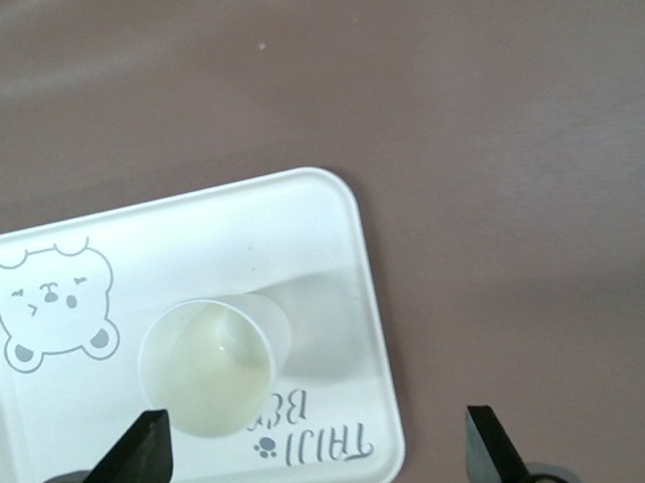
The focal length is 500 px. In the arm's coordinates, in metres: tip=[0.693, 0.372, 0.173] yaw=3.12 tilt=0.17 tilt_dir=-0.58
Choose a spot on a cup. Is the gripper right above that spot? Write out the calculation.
Cup: pixel (214, 354)
Spot straight below the gripper: (371, 318)
Offset right in the image: about -0.109 m
Offset up in the image: about -0.026 m
Image right, in the arm's axes = (cos(yaw), sin(yaw)) = (cos(3.12), sin(3.12)) = (-1.000, 0.022)
Image up, in the arm's axes = (-sin(yaw), cos(yaw)) = (-0.022, -1.000)
Move = offset right * image right + offset up * image up = -0.109 * (-1.000, 0.022) + (-0.026) * (-0.022, -1.000) = (0.110, 0.024) m
New position = tip + move = (0.693, 0.372) + (0.110, 0.024) = (0.803, 0.396) m
Length of the move = sqrt(0.110^2 + 0.024^2) = 0.113 m
Lined up (within 0.02 m)? 0.113 >= 0.02, so no
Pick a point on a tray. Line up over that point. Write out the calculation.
Tray: pixel (54, 303)
Spot straight below the gripper: (371, 318)
Offset right in the image: about -0.233 m
Offset up in the image: about 0.008 m
Image right, in the arm's axes = (cos(yaw), sin(yaw)) = (cos(3.12), sin(3.12)) = (-1.000, 0.022)
Image up, in the arm's axes = (-sin(yaw), cos(yaw)) = (-0.022, -1.000)
Move = offset right * image right + offset up * image up = -0.233 * (-1.000, 0.022) + 0.008 * (-0.022, -1.000) = (0.233, -0.013) m
New position = tip + move = (0.693, 0.372) + (0.233, -0.013) = (0.926, 0.359) m
Length of the move = sqrt(0.233^2 + (-0.013)^2) = 0.233 m
Lined up to begin with (within 0.02 m)? 0.233 >= 0.02, so no
